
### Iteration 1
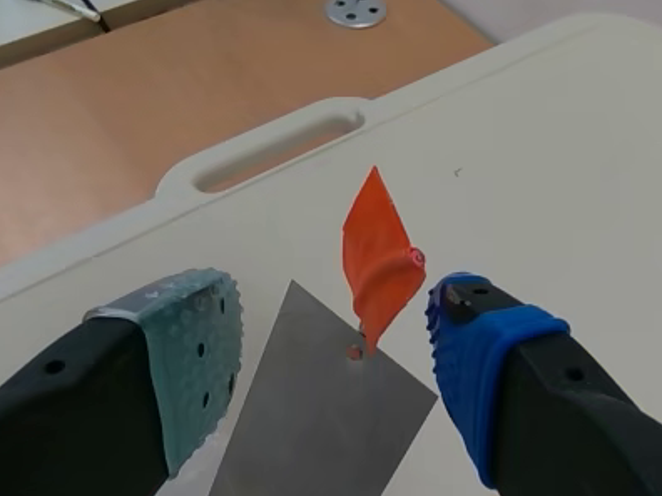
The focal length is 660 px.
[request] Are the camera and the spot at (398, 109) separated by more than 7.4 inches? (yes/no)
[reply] yes
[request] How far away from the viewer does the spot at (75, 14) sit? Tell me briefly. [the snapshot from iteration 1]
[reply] Roughly 31.2 inches.
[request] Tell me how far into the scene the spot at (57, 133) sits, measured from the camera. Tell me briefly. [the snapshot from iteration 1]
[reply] Estimated at 27.9 inches.

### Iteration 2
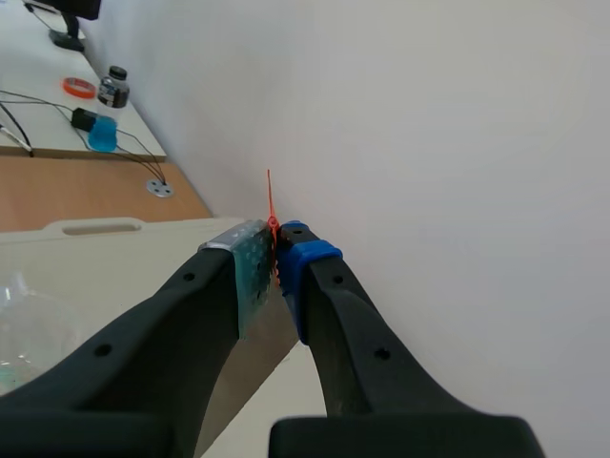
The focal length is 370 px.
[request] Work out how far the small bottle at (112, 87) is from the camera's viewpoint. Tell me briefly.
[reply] 35.2 inches, roughly.
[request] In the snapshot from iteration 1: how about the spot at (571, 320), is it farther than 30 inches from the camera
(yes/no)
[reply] no

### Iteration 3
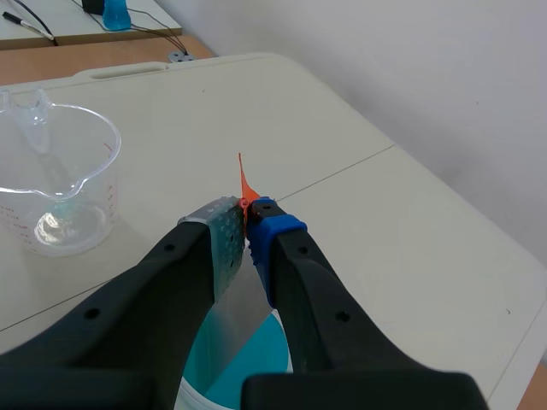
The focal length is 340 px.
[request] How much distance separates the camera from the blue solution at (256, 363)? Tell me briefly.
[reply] 9.3 inches.
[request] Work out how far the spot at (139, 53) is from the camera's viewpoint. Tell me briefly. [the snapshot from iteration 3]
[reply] Its depth is about 33.8 inches.
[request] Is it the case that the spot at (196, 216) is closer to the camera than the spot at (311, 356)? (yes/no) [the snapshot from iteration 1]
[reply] no

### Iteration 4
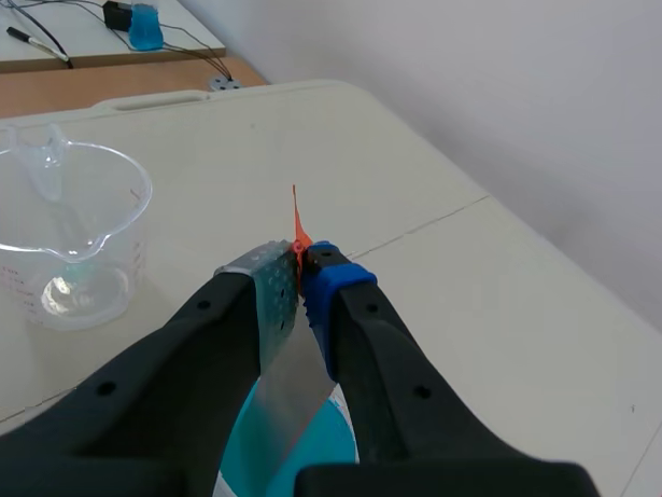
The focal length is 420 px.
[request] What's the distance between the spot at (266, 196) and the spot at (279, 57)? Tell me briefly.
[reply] I get 24.5 inches.
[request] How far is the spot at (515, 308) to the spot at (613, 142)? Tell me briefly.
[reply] I'd say 10.5 inches.
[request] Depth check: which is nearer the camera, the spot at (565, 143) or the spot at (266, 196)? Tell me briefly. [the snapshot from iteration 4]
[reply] The spot at (266, 196), by the look of it.
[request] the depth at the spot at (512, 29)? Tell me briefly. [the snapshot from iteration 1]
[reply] Close to 29.5 inches.

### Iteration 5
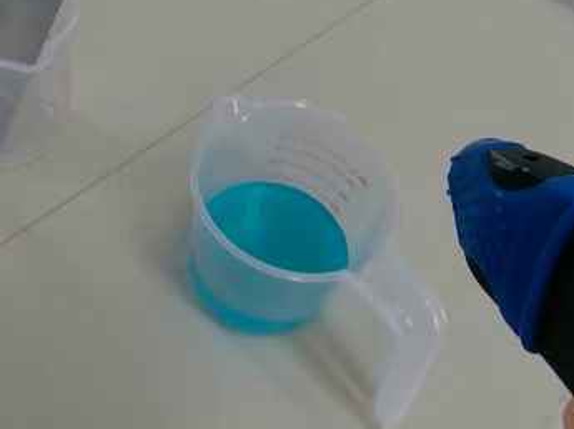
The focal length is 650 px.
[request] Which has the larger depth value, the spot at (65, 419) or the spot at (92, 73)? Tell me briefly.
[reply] That's the spot at (92, 73).
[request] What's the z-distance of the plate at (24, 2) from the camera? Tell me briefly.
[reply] Roughly 12.8 inches from the viewpoint.
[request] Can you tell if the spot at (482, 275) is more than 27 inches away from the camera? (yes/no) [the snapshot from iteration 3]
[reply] no
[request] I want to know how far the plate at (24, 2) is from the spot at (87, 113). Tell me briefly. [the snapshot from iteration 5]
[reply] Around 3.2 inches, point to point.
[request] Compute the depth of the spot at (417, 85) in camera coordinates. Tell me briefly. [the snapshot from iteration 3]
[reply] Depth: 22.3 inches.
